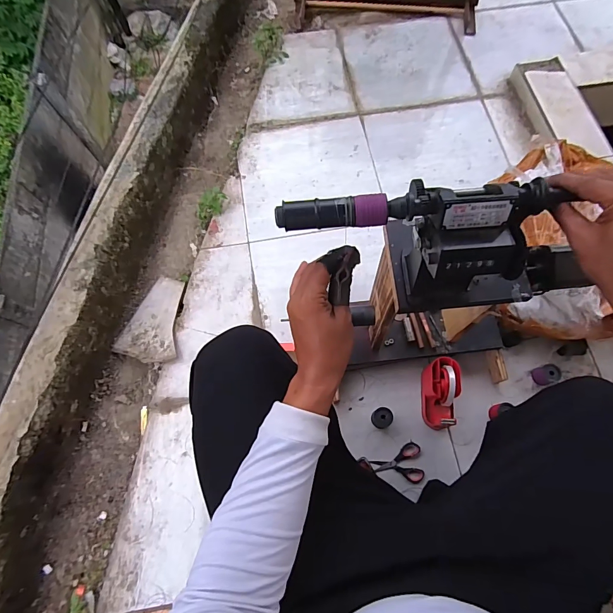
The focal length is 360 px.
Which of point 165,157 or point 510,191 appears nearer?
point 510,191

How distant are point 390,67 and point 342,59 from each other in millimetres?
165

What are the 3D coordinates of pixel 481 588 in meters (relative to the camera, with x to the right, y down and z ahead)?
(0.214, 0.345, 0.412)

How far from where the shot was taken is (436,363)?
779 mm

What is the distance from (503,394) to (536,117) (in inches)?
33.70

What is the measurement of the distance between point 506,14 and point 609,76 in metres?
0.451

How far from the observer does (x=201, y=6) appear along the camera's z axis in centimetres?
118.2

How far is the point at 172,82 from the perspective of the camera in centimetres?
109.4

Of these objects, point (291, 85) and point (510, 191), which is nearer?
point (510, 191)

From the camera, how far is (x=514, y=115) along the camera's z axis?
45.01 inches

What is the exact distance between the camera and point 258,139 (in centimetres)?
115.0

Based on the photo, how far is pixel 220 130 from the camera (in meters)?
1.239

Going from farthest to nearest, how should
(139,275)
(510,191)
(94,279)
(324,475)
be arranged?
(139,275)
(94,279)
(324,475)
(510,191)

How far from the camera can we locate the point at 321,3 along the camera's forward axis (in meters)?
1.418

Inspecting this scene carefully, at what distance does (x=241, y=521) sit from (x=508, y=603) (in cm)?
34.7

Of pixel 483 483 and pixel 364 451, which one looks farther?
pixel 364 451

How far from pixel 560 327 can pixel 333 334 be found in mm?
674

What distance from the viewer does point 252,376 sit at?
0.496 meters

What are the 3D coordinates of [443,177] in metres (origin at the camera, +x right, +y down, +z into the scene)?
(0.406, -0.378, 1.062)

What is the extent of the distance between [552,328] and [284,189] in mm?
786

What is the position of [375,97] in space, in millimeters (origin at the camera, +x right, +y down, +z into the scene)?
(225, -670, 1190)

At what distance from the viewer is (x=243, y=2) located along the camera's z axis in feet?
4.402

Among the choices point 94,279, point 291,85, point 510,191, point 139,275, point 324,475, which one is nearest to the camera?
point 510,191
